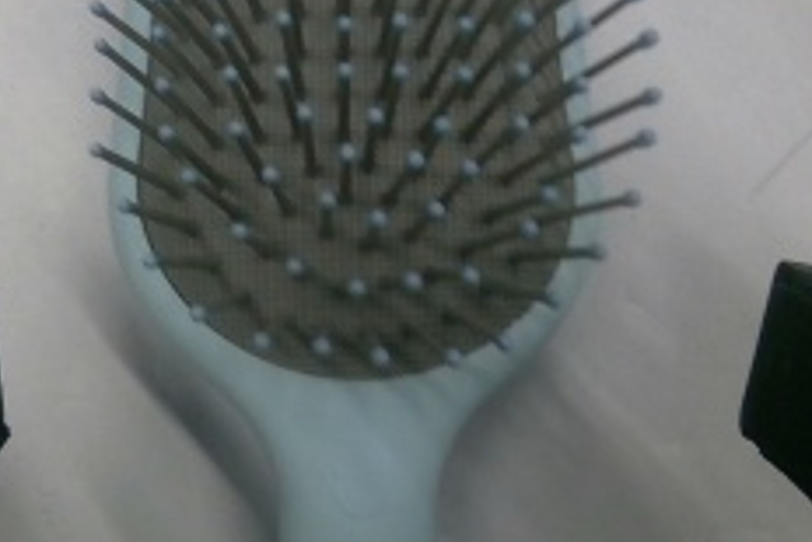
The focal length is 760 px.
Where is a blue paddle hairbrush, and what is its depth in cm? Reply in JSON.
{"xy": [355, 152], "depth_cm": 10.1}
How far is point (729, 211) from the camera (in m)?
0.126
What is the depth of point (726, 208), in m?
0.126
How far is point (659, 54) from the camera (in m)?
0.134
